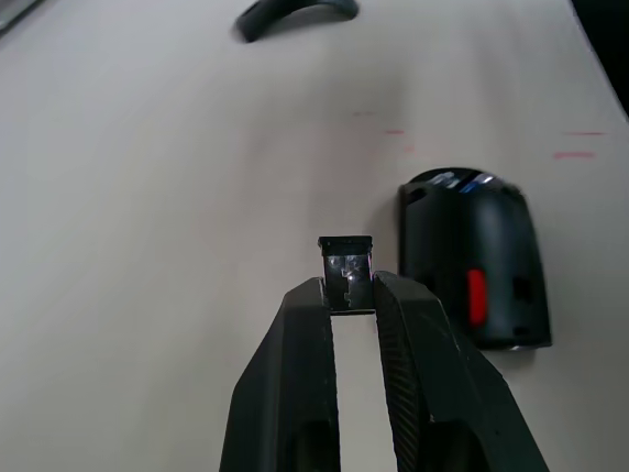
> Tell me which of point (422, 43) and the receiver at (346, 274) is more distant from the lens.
point (422, 43)
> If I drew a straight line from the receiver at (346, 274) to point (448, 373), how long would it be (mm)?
41 mm
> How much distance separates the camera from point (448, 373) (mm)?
64 mm
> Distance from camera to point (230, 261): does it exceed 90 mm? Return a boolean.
true
